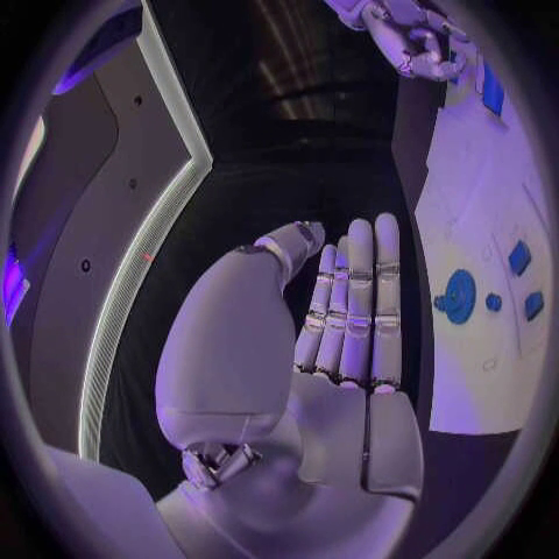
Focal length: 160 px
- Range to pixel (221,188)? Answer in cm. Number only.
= 125
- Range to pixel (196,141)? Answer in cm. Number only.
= 137
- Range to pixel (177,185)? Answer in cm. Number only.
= 129
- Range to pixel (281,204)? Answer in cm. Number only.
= 96
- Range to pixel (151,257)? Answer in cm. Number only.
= 111
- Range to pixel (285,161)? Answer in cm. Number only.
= 113
